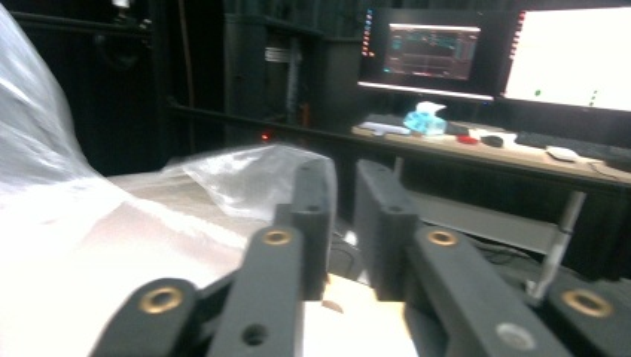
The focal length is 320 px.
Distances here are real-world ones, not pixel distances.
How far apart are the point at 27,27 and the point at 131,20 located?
36.1 cm

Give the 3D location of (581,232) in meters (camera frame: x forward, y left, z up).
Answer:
(1.436, -1.191, -0.244)

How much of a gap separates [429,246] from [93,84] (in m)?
1.507

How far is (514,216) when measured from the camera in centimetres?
145.3

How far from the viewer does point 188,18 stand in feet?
4.577

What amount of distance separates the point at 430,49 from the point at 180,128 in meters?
1.174

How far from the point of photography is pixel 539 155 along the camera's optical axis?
41.82 inches

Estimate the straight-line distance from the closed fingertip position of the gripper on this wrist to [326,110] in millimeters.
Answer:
1942

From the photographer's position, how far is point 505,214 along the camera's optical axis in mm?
1471

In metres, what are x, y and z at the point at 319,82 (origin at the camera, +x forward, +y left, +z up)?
(1.976, -0.026, 0.585)

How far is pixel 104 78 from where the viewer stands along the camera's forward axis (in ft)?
4.181

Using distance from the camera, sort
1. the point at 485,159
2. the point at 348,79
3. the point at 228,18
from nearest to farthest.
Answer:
the point at 485,159 → the point at 228,18 → the point at 348,79

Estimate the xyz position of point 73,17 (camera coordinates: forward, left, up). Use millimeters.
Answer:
(1140, 856, 573)

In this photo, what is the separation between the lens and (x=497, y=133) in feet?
4.317

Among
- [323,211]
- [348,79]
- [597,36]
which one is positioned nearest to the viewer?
[323,211]

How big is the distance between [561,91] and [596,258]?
32.72 inches

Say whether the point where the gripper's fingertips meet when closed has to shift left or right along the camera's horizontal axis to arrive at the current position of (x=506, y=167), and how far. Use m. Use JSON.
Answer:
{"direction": "right", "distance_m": 0.547}

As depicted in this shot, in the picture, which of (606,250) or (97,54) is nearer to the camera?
(97,54)

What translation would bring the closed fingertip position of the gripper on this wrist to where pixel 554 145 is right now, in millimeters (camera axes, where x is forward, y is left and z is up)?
(1035, -847, 126)

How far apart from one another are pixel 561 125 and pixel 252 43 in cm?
135.6

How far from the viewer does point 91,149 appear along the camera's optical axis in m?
1.271

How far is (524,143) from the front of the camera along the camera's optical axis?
1184mm

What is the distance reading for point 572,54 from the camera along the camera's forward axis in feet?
3.803

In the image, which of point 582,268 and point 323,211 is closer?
point 323,211

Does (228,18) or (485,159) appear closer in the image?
(485,159)

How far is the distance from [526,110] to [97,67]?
67.92 inches

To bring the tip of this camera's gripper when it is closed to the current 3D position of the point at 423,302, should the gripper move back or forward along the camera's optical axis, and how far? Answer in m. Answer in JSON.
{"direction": "back", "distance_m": 0.043}
